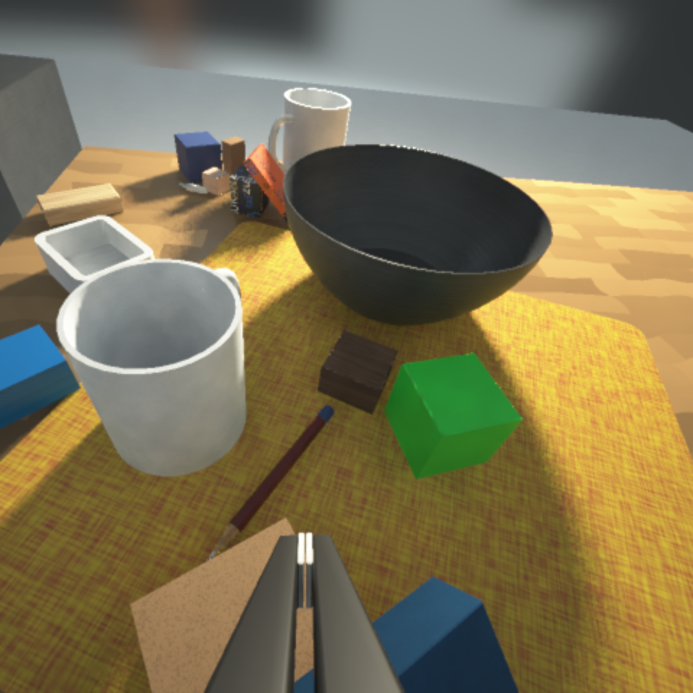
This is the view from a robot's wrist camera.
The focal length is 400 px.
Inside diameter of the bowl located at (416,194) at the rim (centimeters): 24
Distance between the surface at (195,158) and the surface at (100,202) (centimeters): 14
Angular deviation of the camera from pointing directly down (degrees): 45
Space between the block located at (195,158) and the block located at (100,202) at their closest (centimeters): 10
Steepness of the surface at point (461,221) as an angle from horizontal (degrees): 60
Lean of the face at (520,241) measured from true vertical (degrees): 20
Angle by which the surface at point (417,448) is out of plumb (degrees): 0
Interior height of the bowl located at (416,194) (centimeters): 10
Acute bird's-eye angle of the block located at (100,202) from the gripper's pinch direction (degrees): 36
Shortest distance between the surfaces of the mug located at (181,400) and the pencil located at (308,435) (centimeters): 3
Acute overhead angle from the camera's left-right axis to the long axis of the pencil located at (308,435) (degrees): 59
